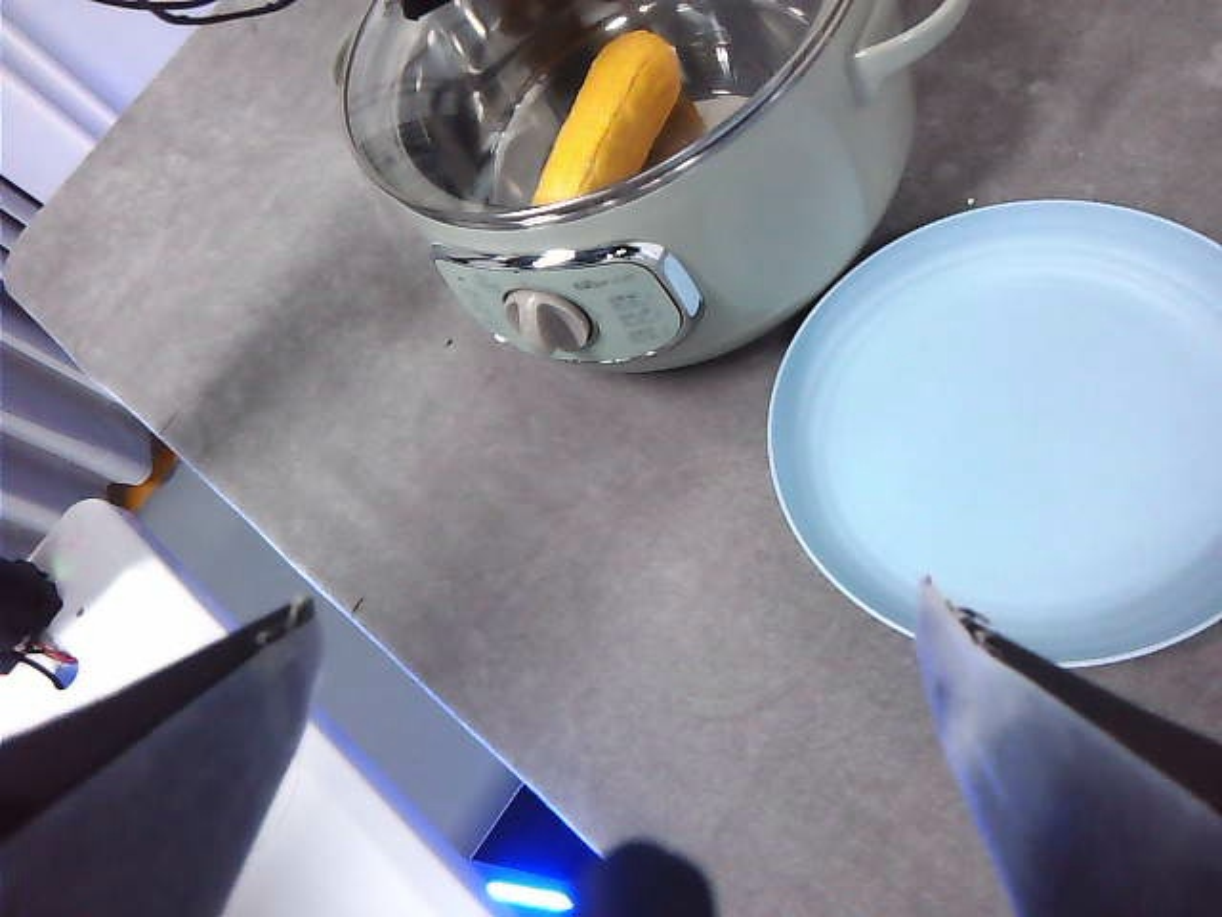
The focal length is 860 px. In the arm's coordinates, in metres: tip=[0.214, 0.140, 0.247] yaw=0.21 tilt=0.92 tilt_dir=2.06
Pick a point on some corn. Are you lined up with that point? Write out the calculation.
Corn: pixel (610, 113)
Going straight down, the gripper lands at: (826, 808)
Offset right in the picture ≈ -0.059 m
Offset up in the picture ≈ 0.296 m
Picture right, in the arm's axes = (cos(yaw), sin(yaw)) = (cos(0.21), sin(0.21)) = (0.978, 0.208)
Picture up, in the arm's axes = (-sin(yaw), cos(yaw)) = (-0.208, 0.978)
Move = offset right × picture right + offset up × picture up = -0.059 × (0.978, 0.208) + 0.296 × (-0.208, 0.978) = (-0.119, 0.277) m
Goal = tip + move = (0.214, 0.140) + (-0.119, 0.277) = (0.095, 0.417) m
Length of the move = √((-0.119)² + 0.277²) = 0.301 m
Lined up (within 0.02 m)? 0.301 ≥ 0.02, so no
